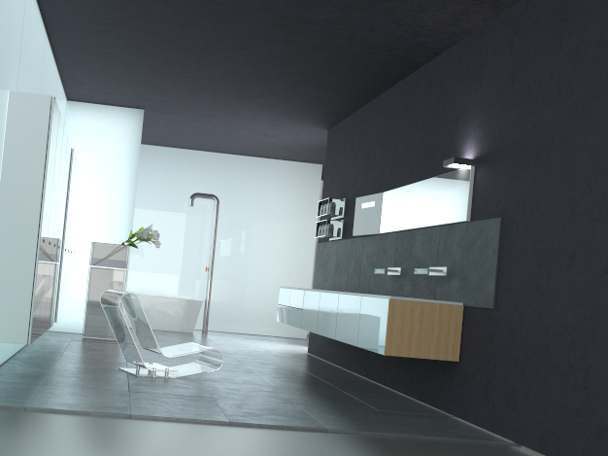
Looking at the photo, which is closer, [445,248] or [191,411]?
[191,411]

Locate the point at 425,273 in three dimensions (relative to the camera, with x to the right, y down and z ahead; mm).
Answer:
(1225, 465, 8825)

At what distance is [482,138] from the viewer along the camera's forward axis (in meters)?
8.35

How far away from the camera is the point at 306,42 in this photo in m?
9.64

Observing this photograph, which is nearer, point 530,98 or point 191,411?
point 191,411

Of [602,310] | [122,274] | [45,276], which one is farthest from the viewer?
[122,274]

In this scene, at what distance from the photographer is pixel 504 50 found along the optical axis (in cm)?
808

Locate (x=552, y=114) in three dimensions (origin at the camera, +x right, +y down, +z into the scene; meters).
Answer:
(1.96, -0.89, 7.05)

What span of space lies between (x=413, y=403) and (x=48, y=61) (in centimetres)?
596

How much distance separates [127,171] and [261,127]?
8.23ft

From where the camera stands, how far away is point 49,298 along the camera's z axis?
9011mm

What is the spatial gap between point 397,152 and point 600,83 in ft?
15.0

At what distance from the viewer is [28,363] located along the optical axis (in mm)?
9032

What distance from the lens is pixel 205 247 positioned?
18.1 metres

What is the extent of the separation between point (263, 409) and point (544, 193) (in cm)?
293

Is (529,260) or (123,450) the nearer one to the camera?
(123,450)

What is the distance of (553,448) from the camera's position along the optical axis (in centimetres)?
643

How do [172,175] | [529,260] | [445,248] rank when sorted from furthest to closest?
[172,175] → [445,248] → [529,260]

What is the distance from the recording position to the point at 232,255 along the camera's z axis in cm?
1818

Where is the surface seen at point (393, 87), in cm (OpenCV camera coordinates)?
(115, -181, 1132)

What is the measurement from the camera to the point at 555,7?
722 centimetres

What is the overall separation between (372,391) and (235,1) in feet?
14.7

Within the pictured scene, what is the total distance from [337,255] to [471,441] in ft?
20.9
